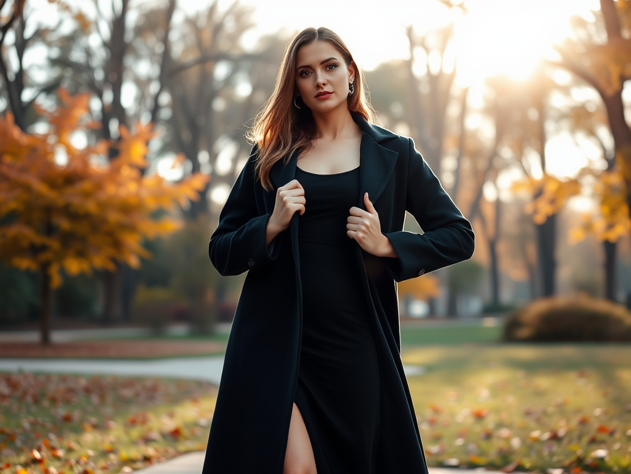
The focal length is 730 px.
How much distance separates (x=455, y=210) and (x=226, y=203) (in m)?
0.93

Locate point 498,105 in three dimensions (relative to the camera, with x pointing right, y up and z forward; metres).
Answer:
(8.82, 6.33, 34.94)

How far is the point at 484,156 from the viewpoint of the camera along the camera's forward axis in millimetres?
38562

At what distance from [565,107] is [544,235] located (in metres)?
5.47

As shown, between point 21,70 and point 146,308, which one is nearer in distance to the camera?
point 21,70

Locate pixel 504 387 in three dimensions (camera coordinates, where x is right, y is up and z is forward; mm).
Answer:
(2619, -2083, 10039)

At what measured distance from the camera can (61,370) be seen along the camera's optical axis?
40.1 ft

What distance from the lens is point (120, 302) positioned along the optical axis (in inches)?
1180

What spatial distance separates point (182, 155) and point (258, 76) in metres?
20.2

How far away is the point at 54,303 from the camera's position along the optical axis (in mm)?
30547

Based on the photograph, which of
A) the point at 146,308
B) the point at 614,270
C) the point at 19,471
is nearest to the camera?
the point at 19,471

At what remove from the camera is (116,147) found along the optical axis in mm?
14750

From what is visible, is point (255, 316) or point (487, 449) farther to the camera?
point (487, 449)

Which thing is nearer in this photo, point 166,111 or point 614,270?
point 614,270

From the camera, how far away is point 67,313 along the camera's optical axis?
99.8 feet

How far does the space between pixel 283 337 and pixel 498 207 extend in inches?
1643

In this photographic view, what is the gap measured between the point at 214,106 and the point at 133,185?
23432 millimetres

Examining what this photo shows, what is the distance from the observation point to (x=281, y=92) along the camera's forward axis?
2.92 metres

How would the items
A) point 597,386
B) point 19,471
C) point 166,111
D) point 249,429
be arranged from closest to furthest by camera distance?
point 249,429 < point 19,471 < point 597,386 < point 166,111

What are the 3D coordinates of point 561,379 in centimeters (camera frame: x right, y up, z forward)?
(352, -204, 1042)

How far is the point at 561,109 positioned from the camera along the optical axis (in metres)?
32.4

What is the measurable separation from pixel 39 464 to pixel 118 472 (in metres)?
0.61

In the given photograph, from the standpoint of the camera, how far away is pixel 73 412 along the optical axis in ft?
25.3
